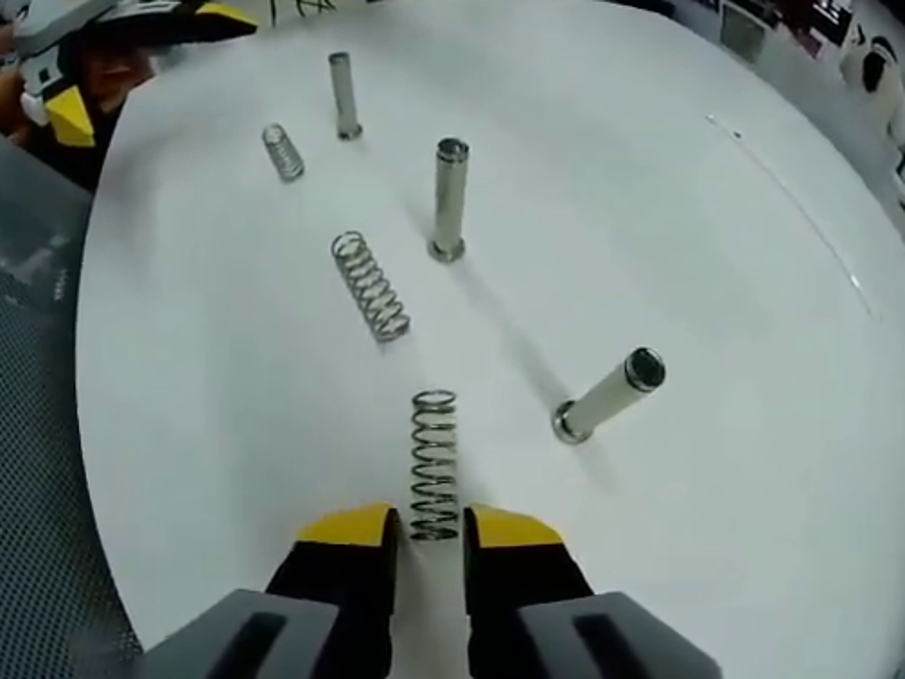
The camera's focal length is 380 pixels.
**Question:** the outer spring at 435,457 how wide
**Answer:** roughly 16 mm

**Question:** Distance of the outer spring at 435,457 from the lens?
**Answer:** 131 mm or so.

